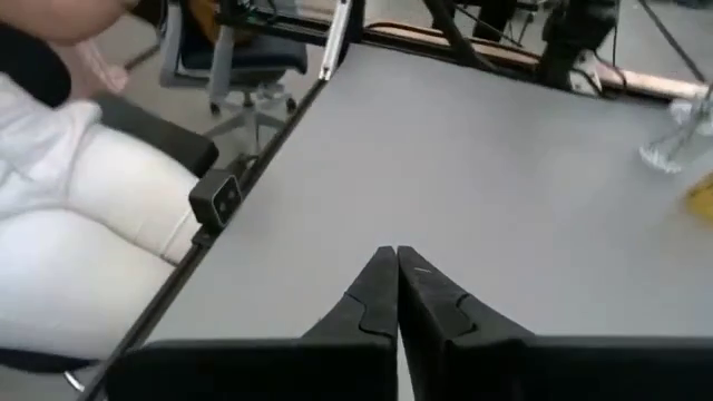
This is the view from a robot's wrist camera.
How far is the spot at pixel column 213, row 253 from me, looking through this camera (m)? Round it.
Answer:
About 0.37 m.
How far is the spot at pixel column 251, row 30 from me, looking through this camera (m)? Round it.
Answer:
About 0.70 m.
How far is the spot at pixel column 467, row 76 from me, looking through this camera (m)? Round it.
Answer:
About 0.65 m.
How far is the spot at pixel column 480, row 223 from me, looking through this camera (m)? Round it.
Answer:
About 0.43 m.
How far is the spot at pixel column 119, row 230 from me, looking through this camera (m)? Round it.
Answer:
About 0.55 m.
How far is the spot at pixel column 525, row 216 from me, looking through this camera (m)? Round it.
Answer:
About 0.44 m.
